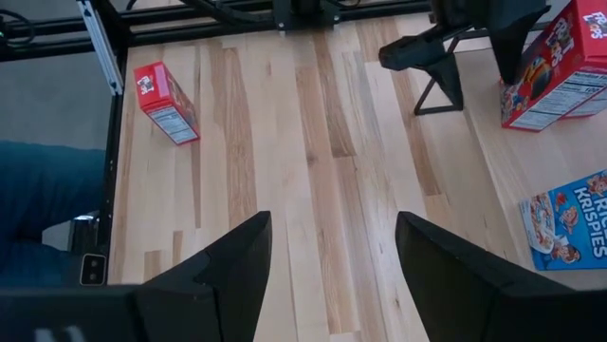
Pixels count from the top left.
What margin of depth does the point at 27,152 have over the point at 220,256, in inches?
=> Approximately 18.2 inches.
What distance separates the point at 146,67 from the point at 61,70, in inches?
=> Approximately 58.4 inches.
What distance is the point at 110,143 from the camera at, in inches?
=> Approximately 21.0 inches.
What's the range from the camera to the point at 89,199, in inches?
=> Approximately 20.2 inches.
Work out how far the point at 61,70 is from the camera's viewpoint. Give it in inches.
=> Approximately 58.8 inches.
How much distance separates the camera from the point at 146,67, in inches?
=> Approximately 17.2 inches.
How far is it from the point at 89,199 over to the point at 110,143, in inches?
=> Approximately 4.0 inches.
